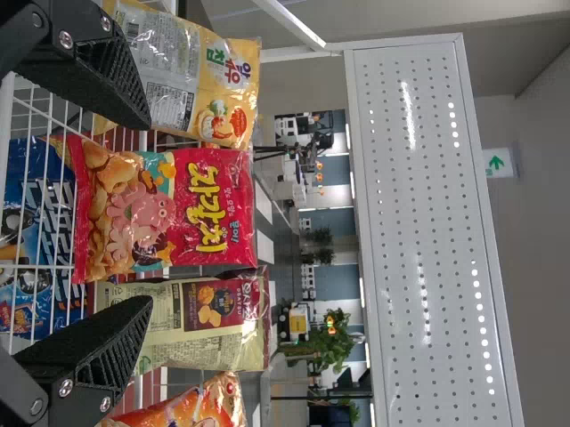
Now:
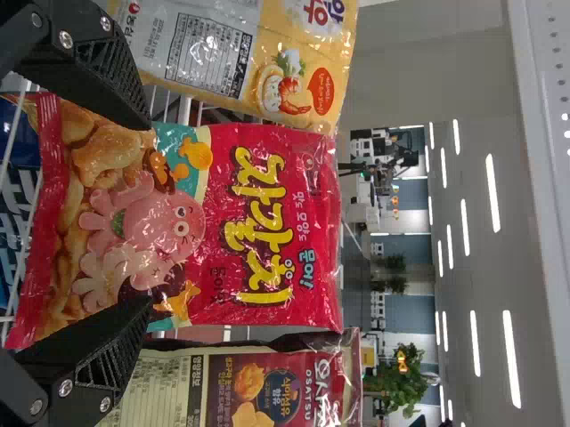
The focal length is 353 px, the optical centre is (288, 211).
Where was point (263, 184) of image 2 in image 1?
[206, 185]
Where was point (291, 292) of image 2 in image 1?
[226, 245]
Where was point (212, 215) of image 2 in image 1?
[179, 204]
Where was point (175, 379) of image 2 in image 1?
[164, 295]
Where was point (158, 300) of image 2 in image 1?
[153, 252]
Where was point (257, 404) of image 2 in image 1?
[211, 306]
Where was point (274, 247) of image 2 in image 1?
[215, 220]
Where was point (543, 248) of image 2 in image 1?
[359, 213]
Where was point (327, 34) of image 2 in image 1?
[240, 87]
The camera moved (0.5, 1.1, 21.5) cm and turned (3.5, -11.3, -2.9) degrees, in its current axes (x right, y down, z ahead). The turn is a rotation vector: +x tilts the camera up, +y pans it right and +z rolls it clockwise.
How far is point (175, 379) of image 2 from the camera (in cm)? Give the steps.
Same point in image 1: (164, 295)
Lens distortion: small
Without the rotation = (164, 295) rotated by (-3.5, 11.3, 2.9) degrees = (232, 309)
Shift in y = 309 - 379 = -70 px
Pixels from centre = 309 - 211 = 98 px
Depth = (focal length · move down - pixels from centre · move ahead) / shift = (353 · 1.1 - 98 · 21.5) / (-70) = (388.3 - 2107) / (-70) = -1718.7 / (-70) = 24.6 cm
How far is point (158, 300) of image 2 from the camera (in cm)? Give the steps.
Same point in image 1: (153, 252)
Lens distortion: small
Without the rotation = (153, 252) rotated by (-3.5, 11.3, 2.9) degrees = (225, 266)
Shift in x = 225 - 158 = 67 px
Pixels from centre = 225 - 288 = -63 px
Depth = (focal length · move right - pixels from centre · move ahead) / shift = (353 · 0.5 - (-63) · 21.5) / 67 = (176.5 - (-1354.5)) / 67 = 1531 / 67 = 22.9 cm
